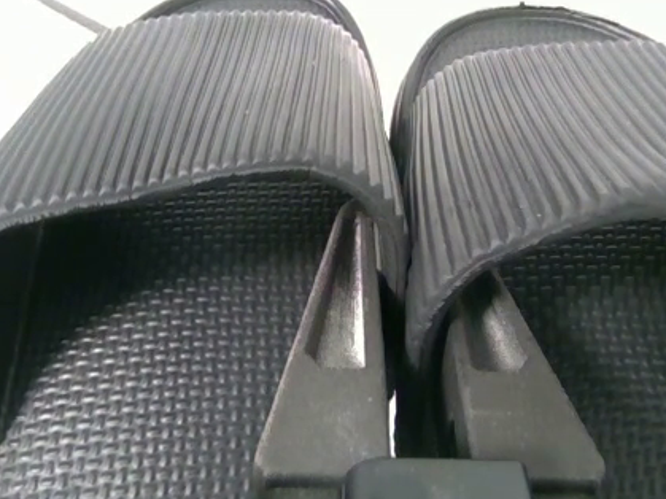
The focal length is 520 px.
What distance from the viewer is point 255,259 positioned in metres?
0.152

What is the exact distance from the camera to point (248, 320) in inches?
5.59

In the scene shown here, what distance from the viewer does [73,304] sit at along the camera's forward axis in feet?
0.471

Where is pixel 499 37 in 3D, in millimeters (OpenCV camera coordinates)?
(52, -66, 155)

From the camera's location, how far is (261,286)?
0.147 meters

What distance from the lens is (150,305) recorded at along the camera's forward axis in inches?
5.72

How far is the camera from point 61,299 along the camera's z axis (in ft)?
0.471

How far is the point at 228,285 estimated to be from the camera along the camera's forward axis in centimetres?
14.8

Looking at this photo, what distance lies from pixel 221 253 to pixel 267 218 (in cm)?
1.7

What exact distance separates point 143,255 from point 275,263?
0.125 ft

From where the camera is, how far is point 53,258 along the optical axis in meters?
0.149

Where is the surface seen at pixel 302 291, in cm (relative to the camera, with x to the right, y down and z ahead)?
(-0.8, 1.2, 14.5)

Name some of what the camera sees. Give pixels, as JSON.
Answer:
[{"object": "black slippers", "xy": [223, 127]}]
